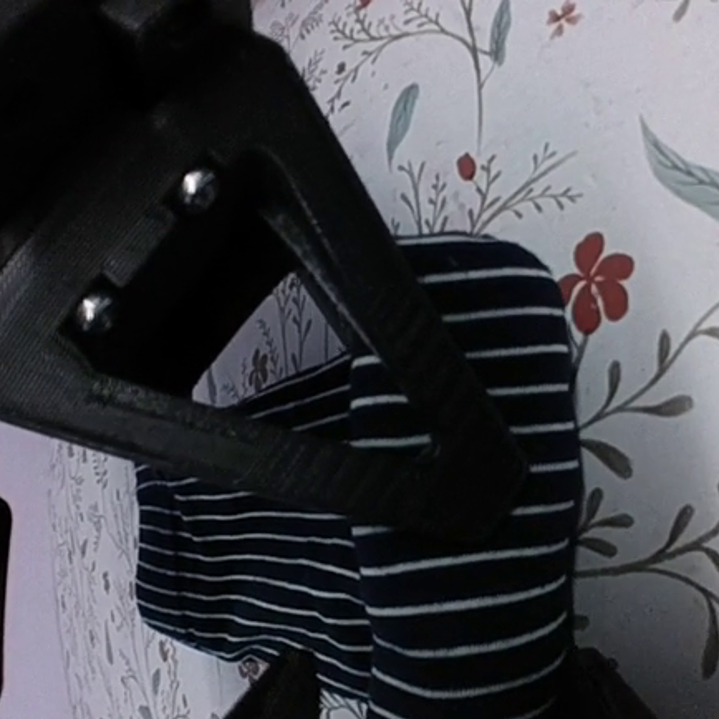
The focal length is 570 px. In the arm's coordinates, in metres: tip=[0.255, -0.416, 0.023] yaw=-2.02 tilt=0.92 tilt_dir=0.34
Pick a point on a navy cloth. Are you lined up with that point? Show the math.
Navy cloth: at (439, 633)
Going straight down, the gripper lands at: (439, 675)
Offset right in the picture ≈ 0.008 m
Offset up in the picture ≈ 0.012 m
Picture right, in the arm's axes = (cos(yaw), sin(yaw)) = (cos(-2.02), sin(-2.02)) = (-0.434, -0.901)
Picture up, in the arm's axes = (-sin(yaw), cos(yaw)) = (0.901, -0.434)
Move = offset right · picture right + offset up · picture up = 0.008 · (-0.434, -0.901) + 0.012 · (0.901, -0.434) = (0.007, -0.012) m
Target = tip + move = (0.255, -0.416) + (0.007, -0.012) = (0.262, -0.428) m
Distance to move = √(0.007² + (-0.012)²) = 0.014 m
Lined up (within 0.02 m)? 0.014 < 0.02, so yes
